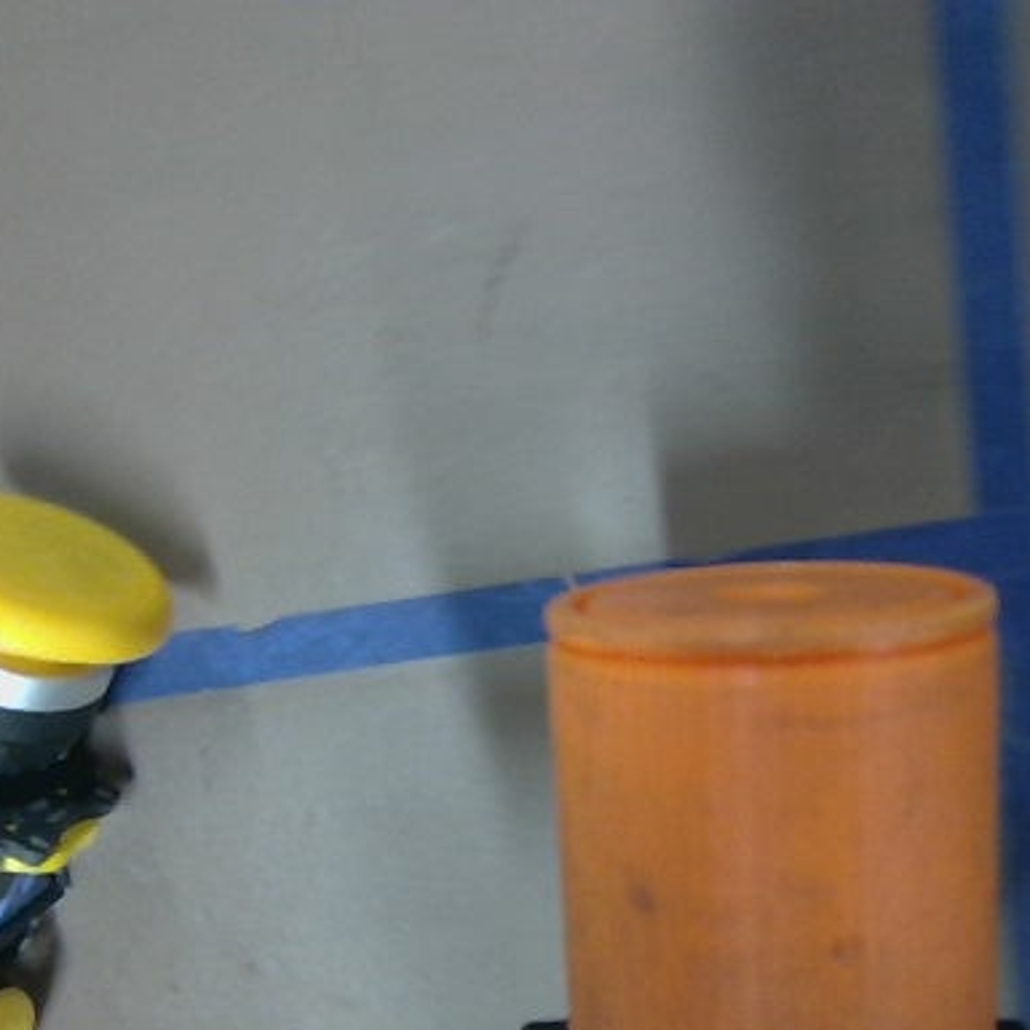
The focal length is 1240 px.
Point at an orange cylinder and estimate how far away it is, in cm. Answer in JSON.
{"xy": [777, 729], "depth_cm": 11.9}
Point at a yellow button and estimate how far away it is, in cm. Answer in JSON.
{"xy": [28, 576], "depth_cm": 17.0}
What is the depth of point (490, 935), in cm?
20.9
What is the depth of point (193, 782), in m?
0.206
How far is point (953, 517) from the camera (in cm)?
18.8
